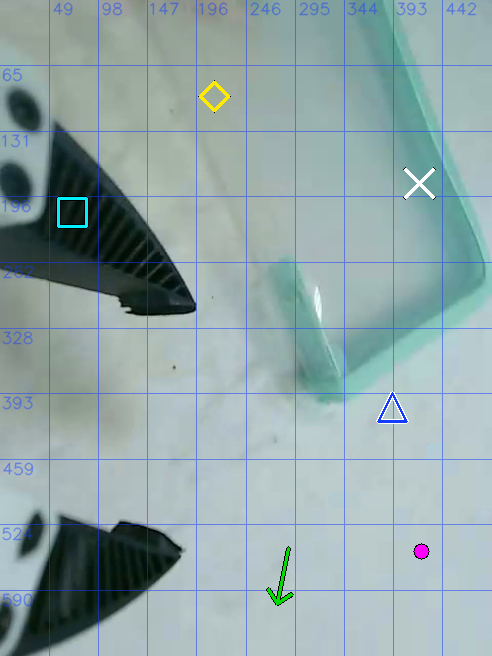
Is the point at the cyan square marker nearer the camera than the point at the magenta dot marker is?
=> yes
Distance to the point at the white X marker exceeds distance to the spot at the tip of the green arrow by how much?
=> 2.8 inches
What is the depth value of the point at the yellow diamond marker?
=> 8.6 inches
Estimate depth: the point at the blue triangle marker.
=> 9.2 inches
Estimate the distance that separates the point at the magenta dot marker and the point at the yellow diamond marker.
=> 9.5 inches
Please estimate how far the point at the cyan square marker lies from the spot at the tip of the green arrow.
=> 7.0 inches
